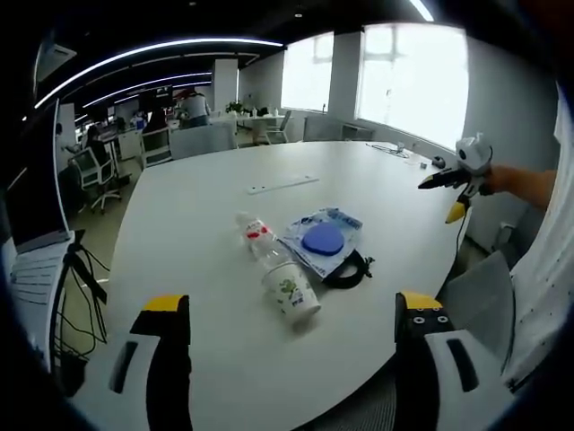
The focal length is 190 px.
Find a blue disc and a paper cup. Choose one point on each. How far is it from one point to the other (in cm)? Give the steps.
Blue disc: pixel (323, 241), depth ≈ 37.3 cm
Paper cup: pixel (291, 292), depth ≈ 25.2 cm
Offset in the image plane ≈ 8.4 cm
Depth offset = 37.3 - 25.2 = 12.1 cm
Total distance = √(offset in the image plane² + depth offset²) = √(8.4² + 12.1²) = 14.7 cm
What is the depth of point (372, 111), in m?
2.430
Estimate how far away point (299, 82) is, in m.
3.540
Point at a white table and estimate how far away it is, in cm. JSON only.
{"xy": [206, 242], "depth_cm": 39.9}
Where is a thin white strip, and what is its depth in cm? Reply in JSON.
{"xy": [282, 184], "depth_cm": 67.5}
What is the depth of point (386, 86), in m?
2.064
